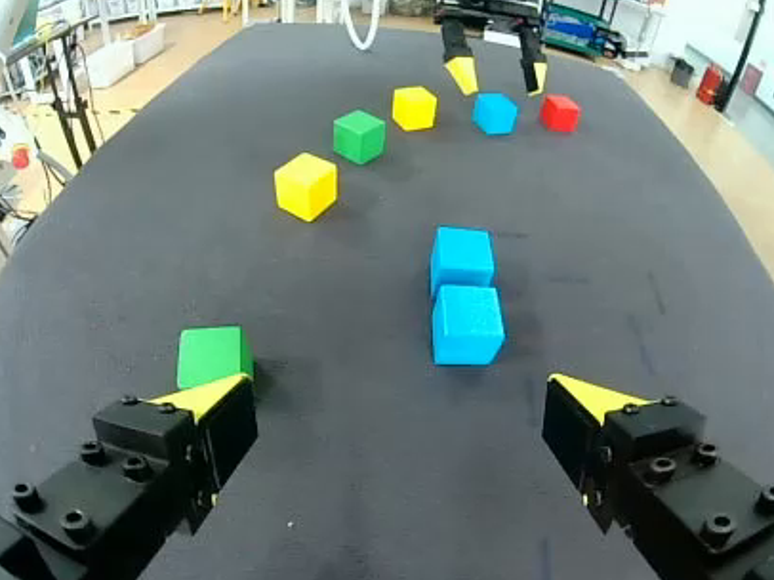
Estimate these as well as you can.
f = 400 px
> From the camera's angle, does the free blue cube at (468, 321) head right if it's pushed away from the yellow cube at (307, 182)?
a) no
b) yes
b) yes
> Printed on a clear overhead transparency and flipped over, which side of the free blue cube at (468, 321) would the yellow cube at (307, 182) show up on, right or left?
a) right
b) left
a) right
